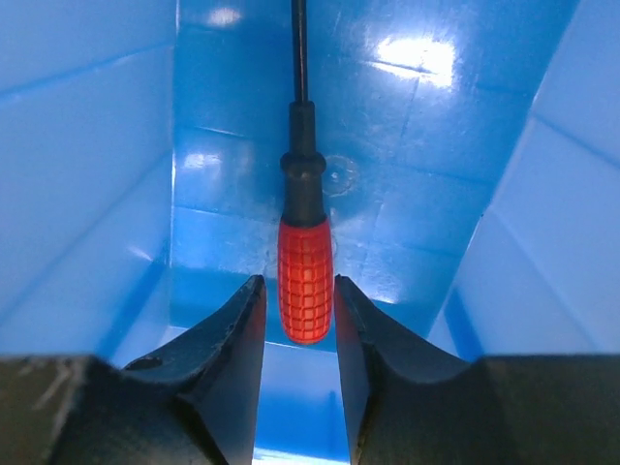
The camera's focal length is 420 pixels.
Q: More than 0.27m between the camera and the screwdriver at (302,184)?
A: nope
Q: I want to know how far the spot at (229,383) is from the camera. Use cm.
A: 7.7cm
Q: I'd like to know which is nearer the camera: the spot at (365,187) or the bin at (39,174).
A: the bin at (39,174)
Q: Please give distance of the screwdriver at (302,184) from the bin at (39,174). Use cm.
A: 8.6cm
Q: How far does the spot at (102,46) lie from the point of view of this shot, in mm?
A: 102mm
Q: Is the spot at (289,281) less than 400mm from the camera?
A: yep
